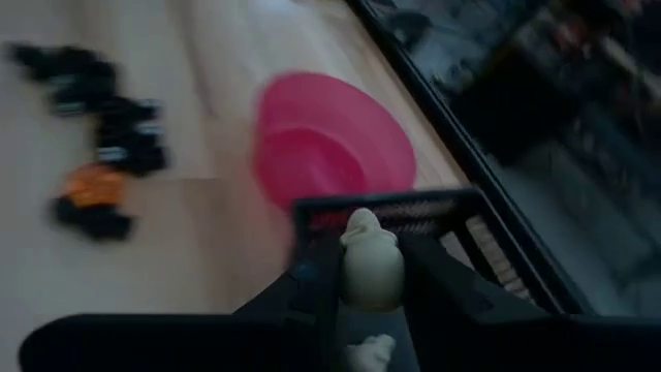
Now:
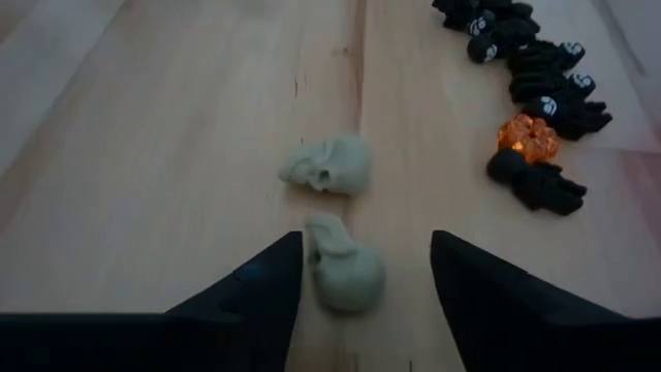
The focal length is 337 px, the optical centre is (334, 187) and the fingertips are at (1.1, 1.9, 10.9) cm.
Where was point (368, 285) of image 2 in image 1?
out of view
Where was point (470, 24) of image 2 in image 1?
[53, 80]
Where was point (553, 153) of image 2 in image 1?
[112, 192]
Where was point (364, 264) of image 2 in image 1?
out of view
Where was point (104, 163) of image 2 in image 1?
out of view
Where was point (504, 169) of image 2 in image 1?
[60, 214]
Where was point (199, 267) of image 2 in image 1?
out of view
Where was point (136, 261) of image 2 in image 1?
out of view
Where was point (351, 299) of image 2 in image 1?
out of view
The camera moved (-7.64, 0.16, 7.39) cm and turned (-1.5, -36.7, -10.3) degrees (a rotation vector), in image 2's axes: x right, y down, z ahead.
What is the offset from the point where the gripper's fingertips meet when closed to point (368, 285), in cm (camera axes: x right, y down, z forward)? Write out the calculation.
Match in image 1: out of view, so can't triangulate
Estimated depth: about 10.0 cm
Right of the camera = (x - centre x) * depth / focal length = (368 - 334) * 10.0 / 337 = 1.0 cm
Down from the camera = (y - centre y) * depth / focal length = (285 - 187) * 10.0 / 337 = 2.9 cm
Offset = (right, down, depth) - fingertips = (1.0, 2.9, 10.0) - (1.1, 1.9, 10.9) = (-0.1, 1.0, -0.9) cm
Between the fingers? yes
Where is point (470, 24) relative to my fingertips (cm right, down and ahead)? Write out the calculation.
Match in image 1: (53, 80)
Lens distortion: small
With the camera's turn undone = (53, 80) rotated by (1.5, 36.7, 10.3) degrees = (332, 74)
Shift in x = 332 - 470 = -138 px
Pixels from centre = 332 - 334 = -2 px
Depth = (focal length * move right - pixels from centre * move ahead) / shift = (337 * (-7.64) - (-2) * 7.39) / (-138) = (-2574.68 - (-14.78)) / (-138) = -2559.9 / (-138) = 18.6 cm
Right of the camera = (x - centre x) * depth / focal length = (470 - 334) * 18.6 / 337 = 7.5 cm
Down from the camera = (y - centre y) * depth / focal length = (24 - 187) * 18.6 / 337 = -9.0 cm
Offset = (right, down, depth) - fingertips = (7.5, -9.0, 18.6) - (1.1, 1.9, 10.9) = (6.4, -10.9, 7.7) cm
Between the fingers? no
